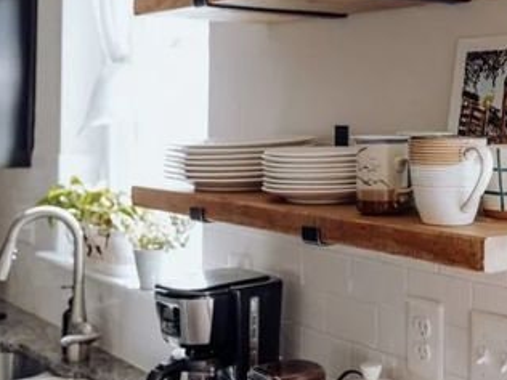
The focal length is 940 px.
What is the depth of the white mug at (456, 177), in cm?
103.5
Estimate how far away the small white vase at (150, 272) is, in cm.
213.1
